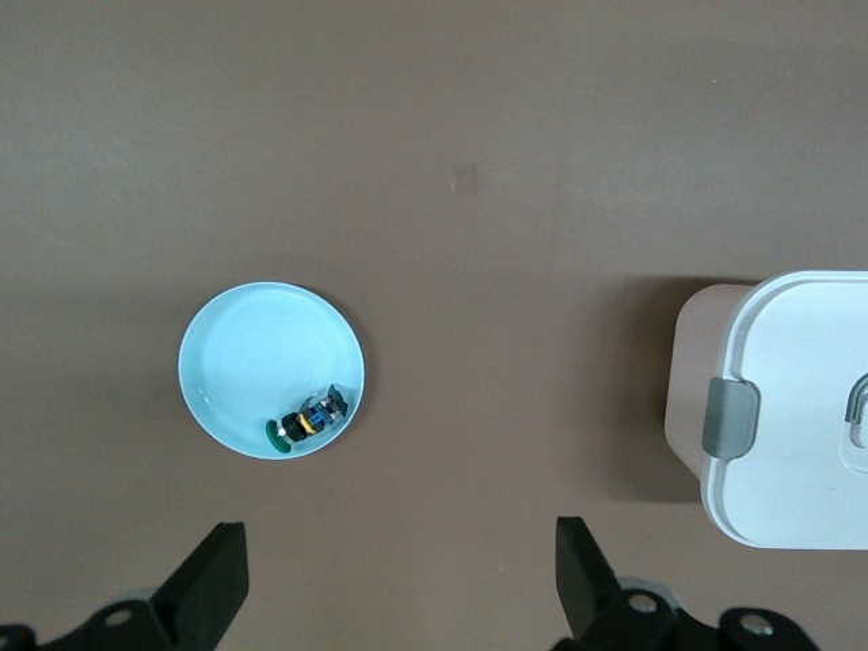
Would an arrow drawn from the gripper pointing away from the switch aim to the right or left? right
If the plate seen at 244,353 had to be moved to sit on the centre marker, should it go right or left? right
